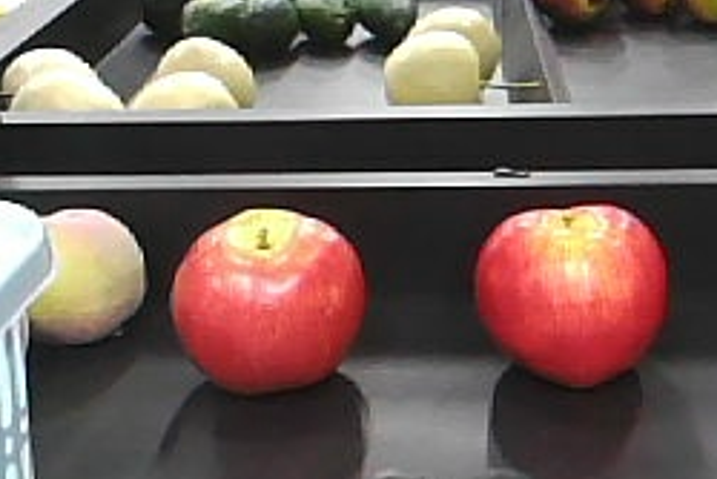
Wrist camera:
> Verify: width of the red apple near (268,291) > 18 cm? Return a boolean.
false
